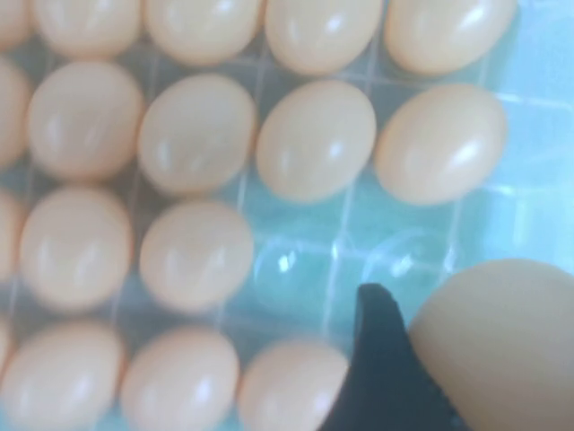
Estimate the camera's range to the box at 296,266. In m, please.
Close to 0.251 m.

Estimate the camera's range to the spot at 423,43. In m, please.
Close to 0.204 m.

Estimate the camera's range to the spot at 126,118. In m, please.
Close to 0.214 m.

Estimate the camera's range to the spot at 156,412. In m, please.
Close to 0.213 m.

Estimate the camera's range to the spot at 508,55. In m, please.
Close to 0.242 m.

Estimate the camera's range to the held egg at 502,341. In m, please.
Close to 0.102 m.

